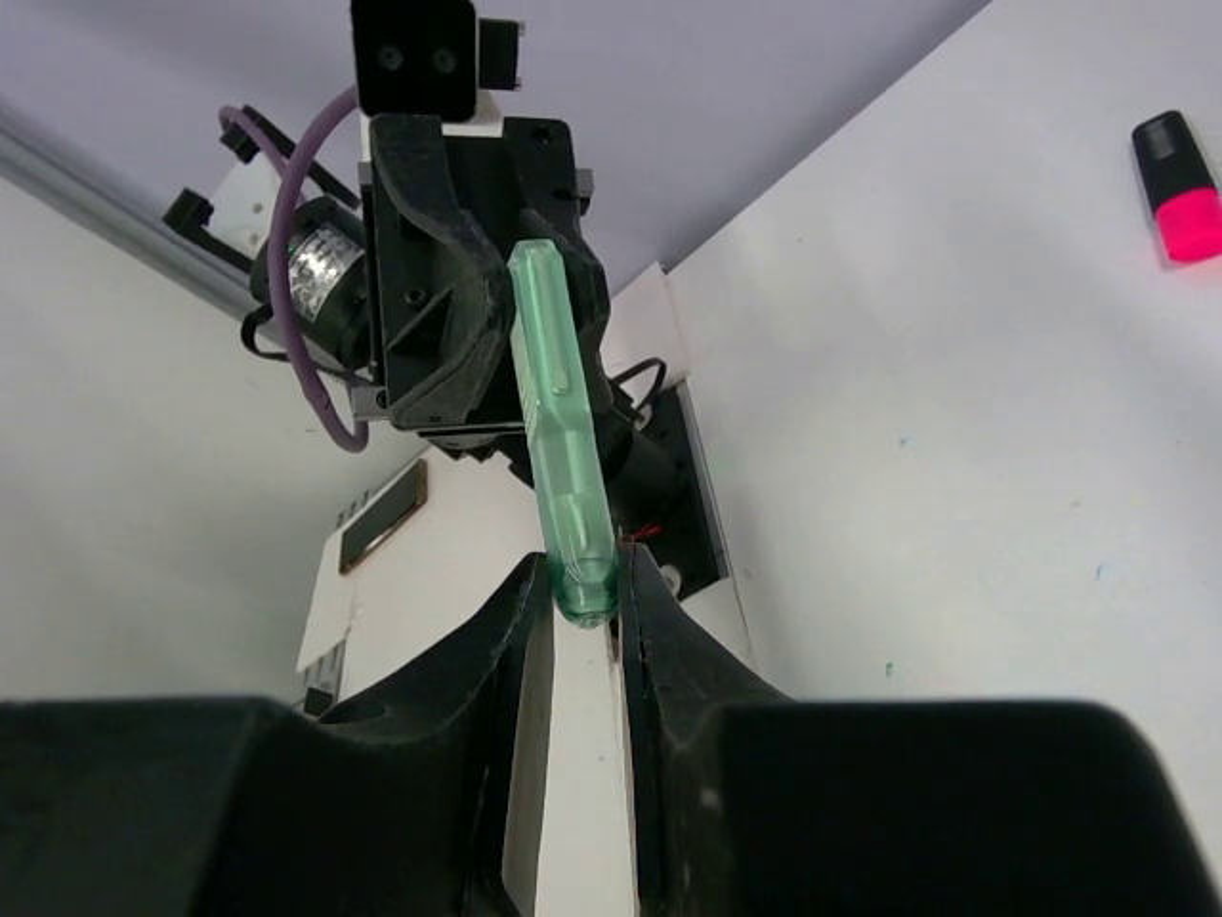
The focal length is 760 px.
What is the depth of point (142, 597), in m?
1.122
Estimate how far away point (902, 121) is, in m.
0.585
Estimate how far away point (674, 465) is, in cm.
55.5
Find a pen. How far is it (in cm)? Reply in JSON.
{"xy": [560, 421], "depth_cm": 15.2}
